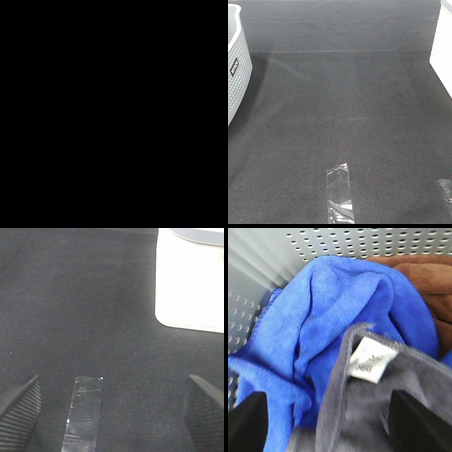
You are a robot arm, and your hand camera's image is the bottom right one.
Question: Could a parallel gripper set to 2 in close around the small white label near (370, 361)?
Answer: yes

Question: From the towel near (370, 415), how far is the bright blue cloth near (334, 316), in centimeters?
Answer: 7.6 cm

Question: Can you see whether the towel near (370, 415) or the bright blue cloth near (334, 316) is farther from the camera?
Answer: the bright blue cloth

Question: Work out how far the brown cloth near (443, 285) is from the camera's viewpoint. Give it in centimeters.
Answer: 20.9 cm

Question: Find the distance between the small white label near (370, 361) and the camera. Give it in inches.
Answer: 6.7 in

